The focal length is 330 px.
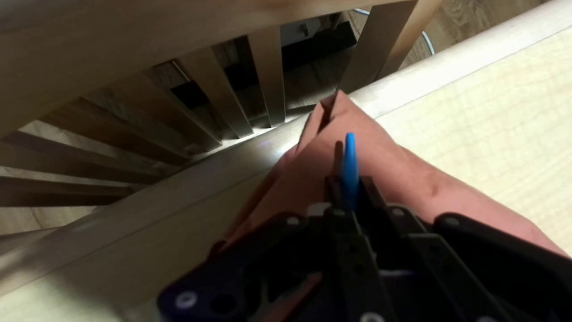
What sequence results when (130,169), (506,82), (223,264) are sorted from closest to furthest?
(223,264) < (506,82) < (130,169)

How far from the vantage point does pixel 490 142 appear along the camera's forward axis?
0.25 meters

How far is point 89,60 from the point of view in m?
0.16

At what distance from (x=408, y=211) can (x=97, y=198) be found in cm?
34.8

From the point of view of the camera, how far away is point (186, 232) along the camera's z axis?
0.769 ft

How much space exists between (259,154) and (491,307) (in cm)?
18.4

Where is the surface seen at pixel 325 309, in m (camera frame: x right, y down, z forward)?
(0.009, 0.037, 0.083)

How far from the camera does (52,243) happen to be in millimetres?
234

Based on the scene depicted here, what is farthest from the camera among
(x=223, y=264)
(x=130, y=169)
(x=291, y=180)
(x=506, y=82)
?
(x=130, y=169)

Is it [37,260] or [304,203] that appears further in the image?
[37,260]

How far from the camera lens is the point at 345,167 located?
0.16 meters

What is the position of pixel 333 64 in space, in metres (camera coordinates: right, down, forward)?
(0.147, -0.321, 1.081)

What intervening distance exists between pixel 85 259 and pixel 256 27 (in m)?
0.20

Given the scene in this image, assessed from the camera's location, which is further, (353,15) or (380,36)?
(353,15)

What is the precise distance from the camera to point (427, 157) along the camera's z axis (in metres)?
0.25

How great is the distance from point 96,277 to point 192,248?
6.9 cm

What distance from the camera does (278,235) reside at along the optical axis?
0.364 ft

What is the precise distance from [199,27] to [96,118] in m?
0.11

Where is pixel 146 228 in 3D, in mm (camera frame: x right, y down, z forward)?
(-101, 47, 234)

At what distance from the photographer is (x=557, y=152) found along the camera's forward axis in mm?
253

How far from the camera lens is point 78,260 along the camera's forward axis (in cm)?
23.1

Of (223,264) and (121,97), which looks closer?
(223,264)

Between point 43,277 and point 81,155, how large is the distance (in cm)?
9.6
